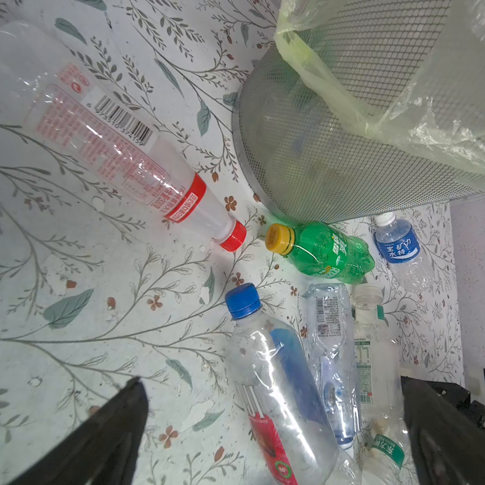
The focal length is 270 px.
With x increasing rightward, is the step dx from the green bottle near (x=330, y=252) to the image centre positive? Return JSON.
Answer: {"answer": "no"}
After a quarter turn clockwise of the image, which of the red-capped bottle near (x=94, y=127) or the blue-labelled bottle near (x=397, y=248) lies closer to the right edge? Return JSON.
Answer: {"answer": "the red-capped bottle"}
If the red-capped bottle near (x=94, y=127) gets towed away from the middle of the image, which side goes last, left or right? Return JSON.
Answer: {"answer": "right"}
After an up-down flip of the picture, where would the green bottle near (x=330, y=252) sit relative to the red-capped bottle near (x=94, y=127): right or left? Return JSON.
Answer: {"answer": "right"}
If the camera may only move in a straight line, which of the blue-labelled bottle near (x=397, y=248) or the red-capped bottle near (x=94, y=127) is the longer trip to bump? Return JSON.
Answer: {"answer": "the blue-labelled bottle"}
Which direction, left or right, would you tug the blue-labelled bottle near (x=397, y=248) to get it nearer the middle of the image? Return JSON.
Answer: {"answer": "left"}
